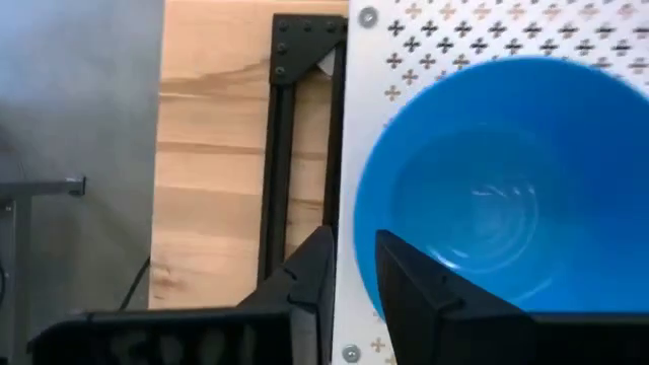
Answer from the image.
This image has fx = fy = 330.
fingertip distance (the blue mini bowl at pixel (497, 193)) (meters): 0.089
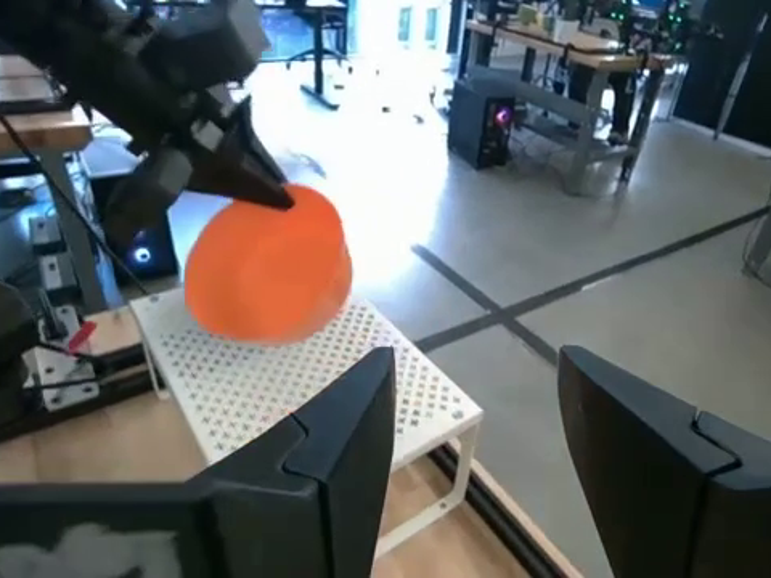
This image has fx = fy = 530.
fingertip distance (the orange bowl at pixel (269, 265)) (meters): 0.313
